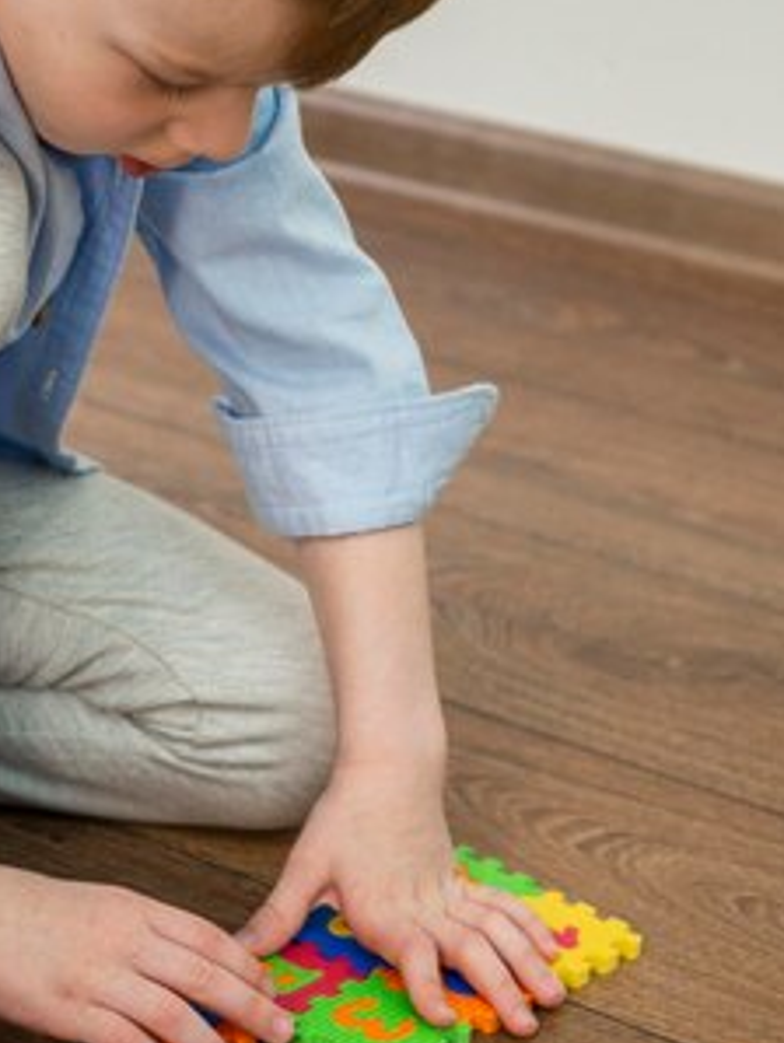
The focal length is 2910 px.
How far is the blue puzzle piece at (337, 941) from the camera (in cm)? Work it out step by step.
Endpoints: (308, 916), (384, 968)
Real size ≈ 3.7 cm
Size in the image = sqrt((384 - 308)^2 + (968 - 916)^2) = 92 px
Distance = focal length * real size / size in the image = 2910 * 3.7 / 92 = 117.0 cm
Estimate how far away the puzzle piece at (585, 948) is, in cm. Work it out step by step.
Endpoints: (540, 892), (583, 990)
Real size ≈ 4.3 cm
Size in the image = sqrt((583 - 540)^2 + (990 - 892)^2) = 107 px
Distance = focal length * real size / size in the image = 2910 * 4.3 / 107 = 116.9 cm
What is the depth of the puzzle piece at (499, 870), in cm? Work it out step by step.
Endpoints: (457, 855), (544, 889)
Real size ≈ 3.9 cm
Size in the image = sqrt((544 - 457)^2 + (889 - 855)^2) = 93 px
Distance = focal length * real size / size in the image = 2910 * 3.9 / 93 = 122.0 cm
